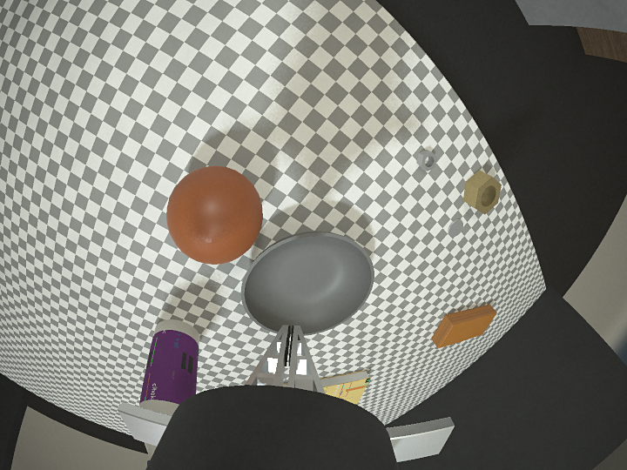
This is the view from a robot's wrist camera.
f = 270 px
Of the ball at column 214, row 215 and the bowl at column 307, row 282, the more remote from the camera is the bowl.
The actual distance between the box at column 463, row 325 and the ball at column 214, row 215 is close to 38.6cm.
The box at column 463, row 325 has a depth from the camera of 35.3cm.
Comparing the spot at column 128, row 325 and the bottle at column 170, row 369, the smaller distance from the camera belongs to the bottle at column 170, row 369.
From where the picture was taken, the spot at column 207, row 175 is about 14.9cm away.
